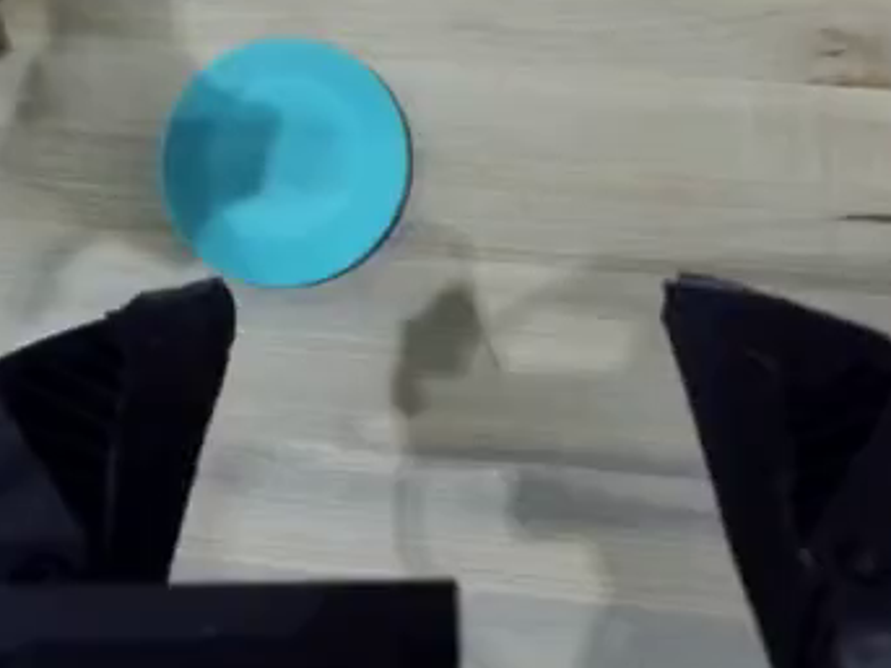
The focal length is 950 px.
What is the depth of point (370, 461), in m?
0.425
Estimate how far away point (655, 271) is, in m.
0.423
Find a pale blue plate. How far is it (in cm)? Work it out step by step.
Position in the image: (284, 159)
Endpoints: (162, 162), (409, 162)
Size in pixels = 409 - 162 = 247 px
Physical size ≈ 11.4 cm
Distance from the camera = focal length * physical size / size in pixels = 950 * 11.4 / 247 = 43.8 cm
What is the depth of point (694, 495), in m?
0.414
